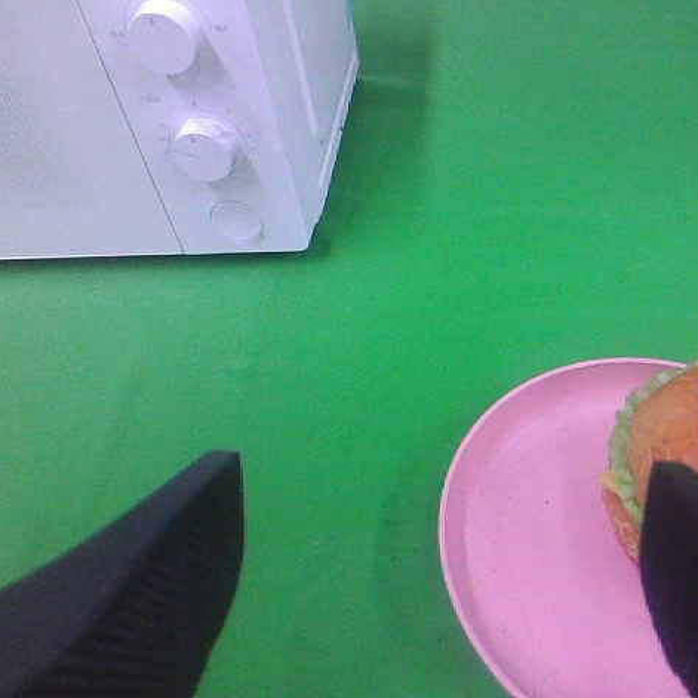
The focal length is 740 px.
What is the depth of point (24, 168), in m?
0.48
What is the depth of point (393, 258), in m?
0.54
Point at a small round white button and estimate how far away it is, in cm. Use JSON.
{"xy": [236, 220], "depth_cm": 51.0}
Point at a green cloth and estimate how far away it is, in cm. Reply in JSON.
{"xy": [553, 200], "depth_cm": 57.4}
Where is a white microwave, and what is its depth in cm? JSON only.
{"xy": [154, 120], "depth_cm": 45.5}
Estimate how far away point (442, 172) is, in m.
0.61
